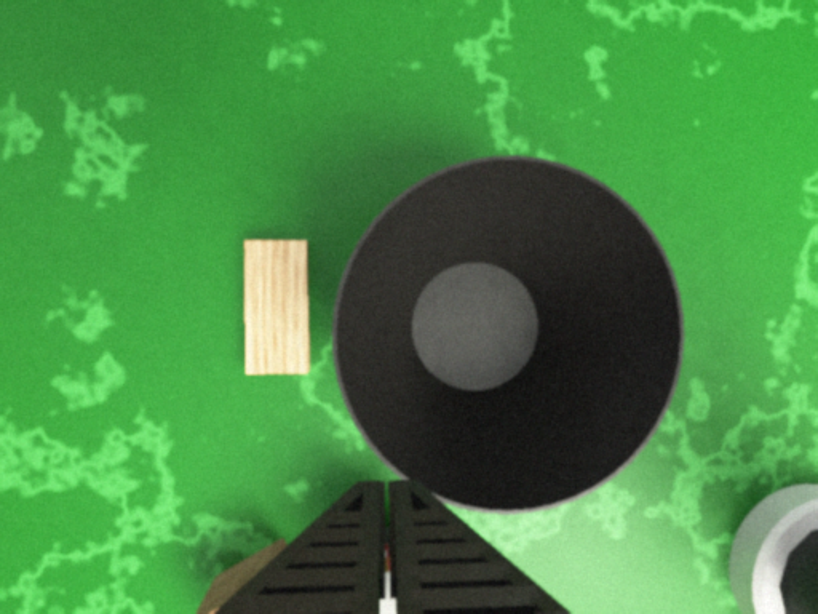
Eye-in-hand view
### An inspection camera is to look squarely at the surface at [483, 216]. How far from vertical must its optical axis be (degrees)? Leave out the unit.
62

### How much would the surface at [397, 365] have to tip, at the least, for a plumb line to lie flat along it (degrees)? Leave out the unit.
29

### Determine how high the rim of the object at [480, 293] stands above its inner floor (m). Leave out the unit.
0.067

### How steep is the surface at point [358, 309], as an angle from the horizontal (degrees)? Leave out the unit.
65

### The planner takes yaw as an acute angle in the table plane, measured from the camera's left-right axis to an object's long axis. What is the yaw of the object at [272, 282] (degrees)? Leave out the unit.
90

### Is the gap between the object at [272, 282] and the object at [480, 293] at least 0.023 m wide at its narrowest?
yes

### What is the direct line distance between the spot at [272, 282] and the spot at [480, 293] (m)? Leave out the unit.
0.104

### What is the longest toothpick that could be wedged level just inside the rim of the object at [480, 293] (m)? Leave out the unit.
0.133

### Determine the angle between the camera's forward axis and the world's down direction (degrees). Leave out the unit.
5

